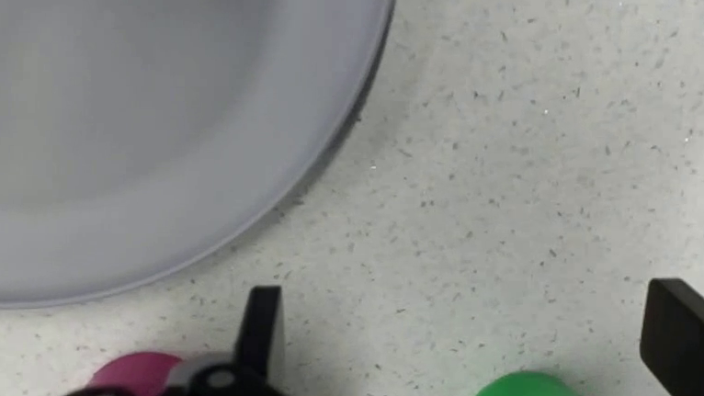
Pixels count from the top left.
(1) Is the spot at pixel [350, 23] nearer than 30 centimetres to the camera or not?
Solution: yes
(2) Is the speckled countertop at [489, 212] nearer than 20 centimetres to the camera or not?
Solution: no
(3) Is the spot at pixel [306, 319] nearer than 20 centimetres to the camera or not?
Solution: no
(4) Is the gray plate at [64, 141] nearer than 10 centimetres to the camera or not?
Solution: no
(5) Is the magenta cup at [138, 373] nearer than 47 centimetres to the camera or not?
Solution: yes
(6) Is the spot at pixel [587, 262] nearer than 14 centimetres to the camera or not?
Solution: no
